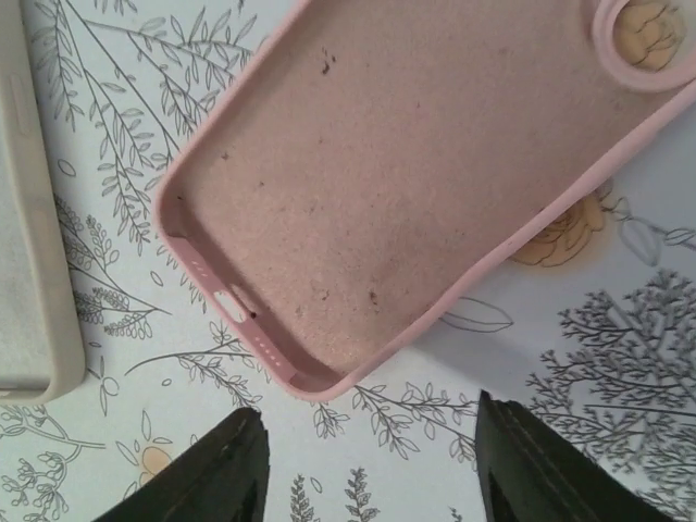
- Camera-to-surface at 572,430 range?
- 11.2 cm
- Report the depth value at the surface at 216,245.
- 13.7 cm
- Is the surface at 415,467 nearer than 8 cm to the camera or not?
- nope
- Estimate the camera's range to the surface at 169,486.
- 6.3 cm
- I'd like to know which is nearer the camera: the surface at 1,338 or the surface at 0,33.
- the surface at 0,33
